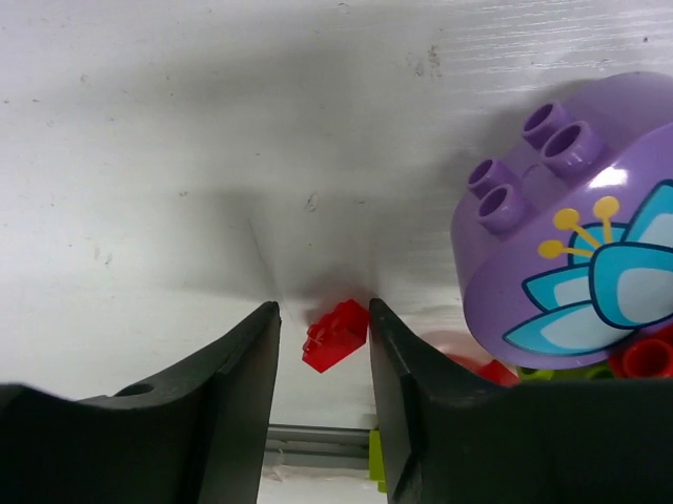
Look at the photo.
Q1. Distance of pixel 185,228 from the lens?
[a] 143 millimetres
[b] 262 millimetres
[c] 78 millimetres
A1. a

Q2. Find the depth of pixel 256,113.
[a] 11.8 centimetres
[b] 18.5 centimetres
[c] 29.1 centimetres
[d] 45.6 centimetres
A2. a

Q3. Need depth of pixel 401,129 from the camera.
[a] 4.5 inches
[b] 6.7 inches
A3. a

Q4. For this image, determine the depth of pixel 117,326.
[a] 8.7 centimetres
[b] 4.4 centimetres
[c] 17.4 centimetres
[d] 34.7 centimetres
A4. c

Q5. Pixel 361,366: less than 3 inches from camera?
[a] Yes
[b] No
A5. b

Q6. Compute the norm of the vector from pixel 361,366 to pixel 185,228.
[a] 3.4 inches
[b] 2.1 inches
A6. a

